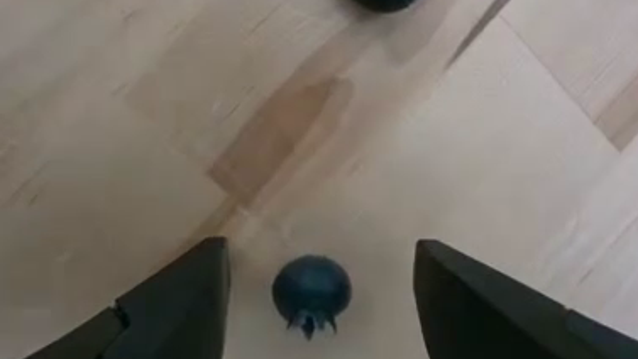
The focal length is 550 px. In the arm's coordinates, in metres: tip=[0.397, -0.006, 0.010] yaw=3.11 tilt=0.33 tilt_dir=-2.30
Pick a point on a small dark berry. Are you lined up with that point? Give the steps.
Small dark berry: at (313, 290)
Where the gripper would land: (323, 262)
Error right in the picture ≈ -0.003 m
Error up in the picture ≈ -0.005 m
Picture right, in the arm's axes = (cos(yaw), sin(yaw)) = (cos(3.11), sin(3.11)) = (-1.000, 0.032)
Picture up, in the arm's axes = (-sin(yaw), cos(yaw)) = (-0.032, -1.000)
Move = error right * picture right + error up * picture up = -0.003 * (-1.000, 0.032) + (-0.005) * (-0.032, -1.000) = (0.003, 0.005) m
Target = tip + move = (0.397, -0.006) + (0.003, 0.005) = (0.400, -0.001) m
Length of the move = sqrt(0.003^2 + 0.005^2) = 0.006 m
Lined up (within 0.02 m)? 0.006 < 0.02, so yes
